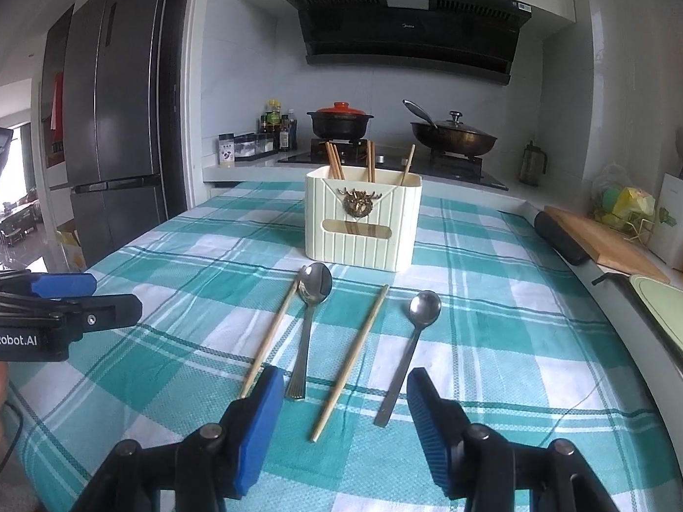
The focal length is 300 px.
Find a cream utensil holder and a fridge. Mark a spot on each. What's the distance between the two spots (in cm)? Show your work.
Cream utensil holder: at (379, 239), depth ≈ 41.0 cm
Fridge: at (121, 95), depth ≈ 73.7 cm
Offset in the image plane ≈ 114.7 cm
Depth offset = 73.7 − 41.0 = 32.7 cm
Distance = √(offset in the image plane² + depth offset²) = √(114.7² + 32.7²) = 119.3 cm
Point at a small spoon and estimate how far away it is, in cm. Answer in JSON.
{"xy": [314, 288], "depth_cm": 36.3}
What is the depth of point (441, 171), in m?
0.922
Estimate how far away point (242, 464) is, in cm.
6.8
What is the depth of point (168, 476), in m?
0.062
